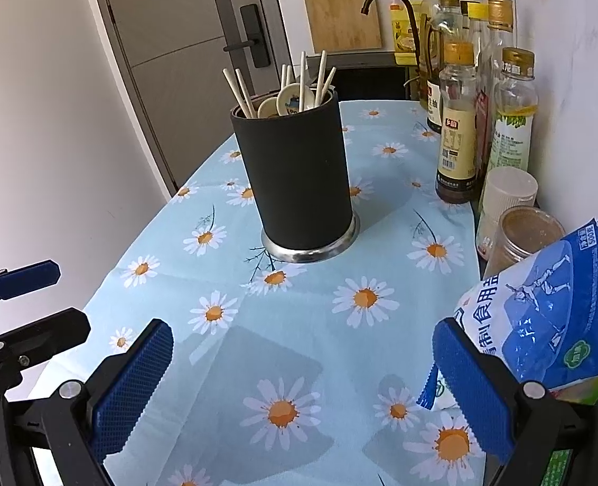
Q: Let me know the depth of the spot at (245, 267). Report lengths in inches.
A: 14.7 inches
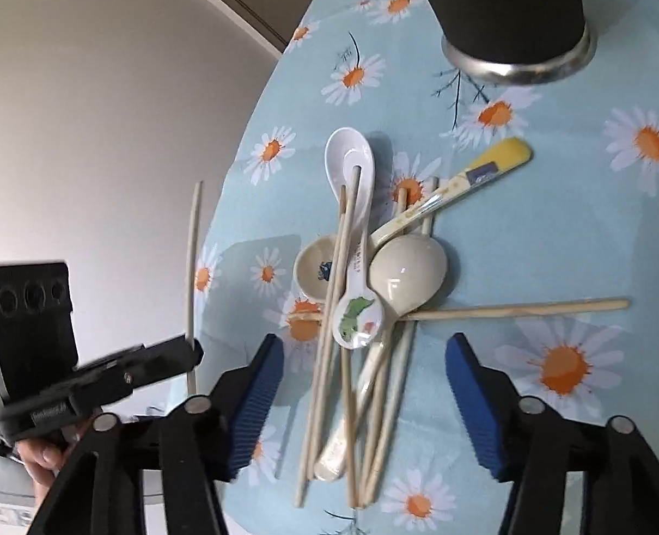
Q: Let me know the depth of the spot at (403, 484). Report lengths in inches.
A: 6.0 inches
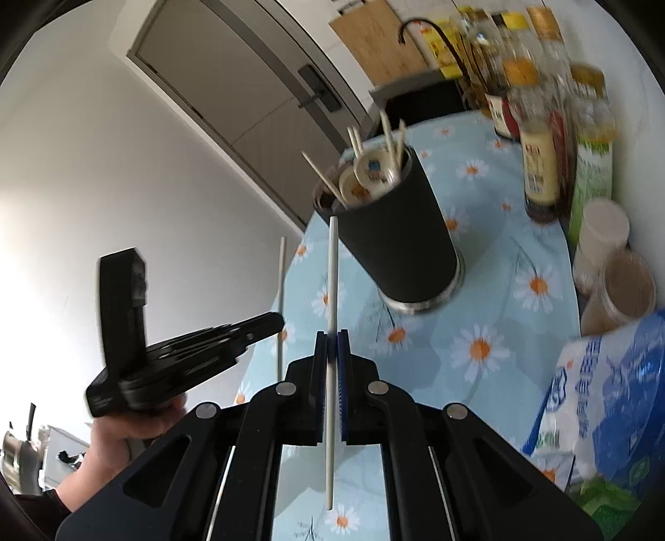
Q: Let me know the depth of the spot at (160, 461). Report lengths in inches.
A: 1.8 inches
